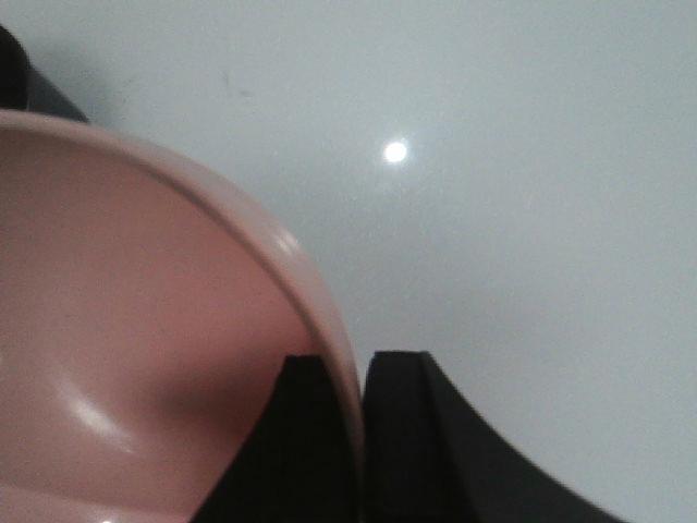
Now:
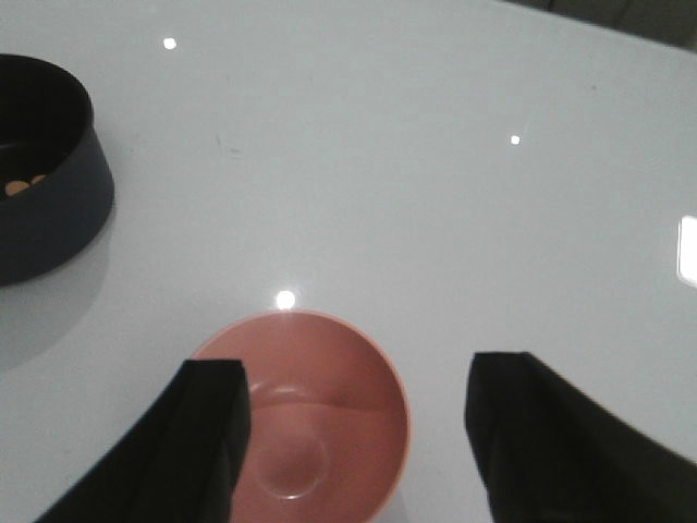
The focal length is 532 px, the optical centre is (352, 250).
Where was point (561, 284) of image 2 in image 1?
[682, 278]
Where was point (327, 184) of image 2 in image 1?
[350, 120]
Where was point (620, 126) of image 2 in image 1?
out of view
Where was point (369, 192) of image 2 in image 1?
[408, 129]
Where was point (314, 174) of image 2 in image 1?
[333, 104]
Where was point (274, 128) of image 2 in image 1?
[285, 29]
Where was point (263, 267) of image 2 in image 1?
hidden
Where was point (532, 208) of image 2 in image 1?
[654, 144]
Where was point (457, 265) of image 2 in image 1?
[524, 247]
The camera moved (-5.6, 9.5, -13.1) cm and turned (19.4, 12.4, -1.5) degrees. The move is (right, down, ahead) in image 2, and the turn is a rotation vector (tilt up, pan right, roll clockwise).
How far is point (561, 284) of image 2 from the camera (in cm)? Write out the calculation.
Match in image 1: (682, 278)
Lens distortion: small
Without the rotation = (682, 278) rotated by (-19.4, -12.4, 1.5) degrees = (554, 464)
Shift in y = 464 - 284 = 180 px
Pixels from centre = 464 - 250 = 214 px
Depth = (focal length × move down - pixels from centre × move ahead) / shift = (532 × 9.5 - 214 × (-13.1)) / 180 = (5054 - (-2803.4)) / 180 = 7857.4 / 180 = 43.7 cm
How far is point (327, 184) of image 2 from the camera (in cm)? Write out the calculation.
Match in image 1: (350, 120)
Lens distortion: small
Without the rotation = (350, 120) rotated by (-19.4, -12.4, 1.5) degrees = (234, 301)
Shift in y = 301 - 184 = 117 px
Pixels from centre = 301 - 250 = 51 px
Depth = (focal length × move down - pixels from centre × move ahead) / shift = (532 × 9.5 - 51 × (-13.1)) / 117 = (5054 - (-668.1)) / 117 = 5722.1 / 117 = 48.9 cm
